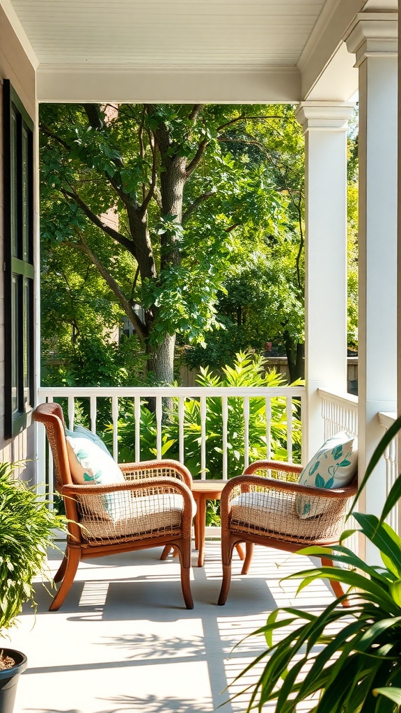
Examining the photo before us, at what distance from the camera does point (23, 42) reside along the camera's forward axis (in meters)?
4.31

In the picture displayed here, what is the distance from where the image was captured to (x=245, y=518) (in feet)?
12.1

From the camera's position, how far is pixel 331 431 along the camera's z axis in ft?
15.4

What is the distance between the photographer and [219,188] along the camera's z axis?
920 centimetres

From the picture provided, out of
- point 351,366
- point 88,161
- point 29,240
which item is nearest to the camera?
point 29,240

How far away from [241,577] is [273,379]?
3.20 m

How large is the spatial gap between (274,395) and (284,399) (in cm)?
235

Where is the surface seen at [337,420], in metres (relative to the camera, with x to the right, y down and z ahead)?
(0.82, 0.38, 4.48)

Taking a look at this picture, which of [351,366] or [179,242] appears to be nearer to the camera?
[179,242]

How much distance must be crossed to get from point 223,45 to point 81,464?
2.63 metres

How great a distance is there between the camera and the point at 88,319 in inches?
415

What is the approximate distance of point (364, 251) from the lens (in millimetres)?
3336

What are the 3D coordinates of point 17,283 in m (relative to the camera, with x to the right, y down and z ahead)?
(-0.99, -0.40, 4.05)

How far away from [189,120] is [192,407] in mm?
3613

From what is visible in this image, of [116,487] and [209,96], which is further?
[209,96]

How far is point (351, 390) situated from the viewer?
533 inches

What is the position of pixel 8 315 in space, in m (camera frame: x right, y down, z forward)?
(-0.93, -0.20, 3.61)

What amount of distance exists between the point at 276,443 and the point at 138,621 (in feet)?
12.1

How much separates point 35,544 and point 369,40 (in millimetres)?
2489

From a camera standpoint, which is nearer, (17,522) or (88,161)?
(17,522)

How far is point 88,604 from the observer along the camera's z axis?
12.2ft

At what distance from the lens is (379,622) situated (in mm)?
1291

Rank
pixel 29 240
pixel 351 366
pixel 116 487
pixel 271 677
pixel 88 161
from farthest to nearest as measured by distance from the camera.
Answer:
1. pixel 351 366
2. pixel 88 161
3. pixel 29 240
4. pixel 116 487
5. pixel 271 677
